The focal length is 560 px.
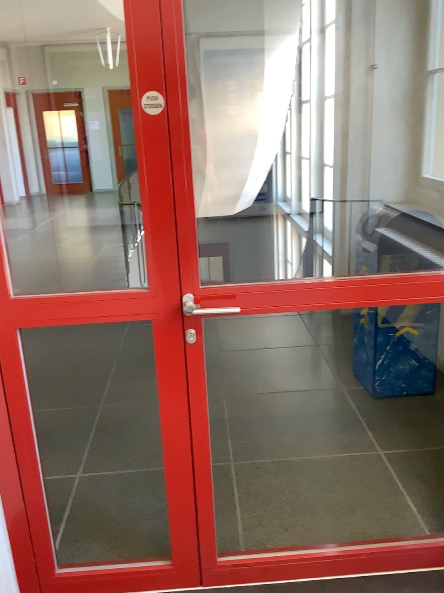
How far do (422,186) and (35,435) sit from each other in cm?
271

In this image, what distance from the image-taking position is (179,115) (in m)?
1.51

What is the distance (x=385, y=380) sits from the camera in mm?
3199

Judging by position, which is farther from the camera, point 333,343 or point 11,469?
point 333,343

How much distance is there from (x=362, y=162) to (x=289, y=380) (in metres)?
2.13

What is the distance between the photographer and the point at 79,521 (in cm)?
233

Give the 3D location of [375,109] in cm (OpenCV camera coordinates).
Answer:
(126, -152, 450)

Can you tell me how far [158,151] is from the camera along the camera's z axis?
1524 millimetres

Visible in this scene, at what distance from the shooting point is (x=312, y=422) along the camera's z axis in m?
3.02

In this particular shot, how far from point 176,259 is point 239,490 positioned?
1.31m

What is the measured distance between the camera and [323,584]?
6.38 feet

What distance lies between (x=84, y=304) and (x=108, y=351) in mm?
2486

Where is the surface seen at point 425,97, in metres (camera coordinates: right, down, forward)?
(1.28, -1.25, 3.45)

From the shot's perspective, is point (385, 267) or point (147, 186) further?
point (385, 267)

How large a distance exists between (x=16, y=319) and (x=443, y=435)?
7.10 feet

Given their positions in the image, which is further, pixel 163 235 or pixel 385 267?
pixel 385 267

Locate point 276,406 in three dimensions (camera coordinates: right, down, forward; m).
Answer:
(0.31, 0.63, 3.21)

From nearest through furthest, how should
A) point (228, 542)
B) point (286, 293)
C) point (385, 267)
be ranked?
point (286, 293) < point (228, 542) < point (385, 267)

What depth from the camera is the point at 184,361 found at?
1.74 m

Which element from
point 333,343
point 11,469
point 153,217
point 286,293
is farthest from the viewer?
point 333,343

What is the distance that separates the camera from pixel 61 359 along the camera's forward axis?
3937 mm

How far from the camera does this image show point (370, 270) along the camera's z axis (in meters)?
3.17

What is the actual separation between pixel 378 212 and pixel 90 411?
2.00 meters
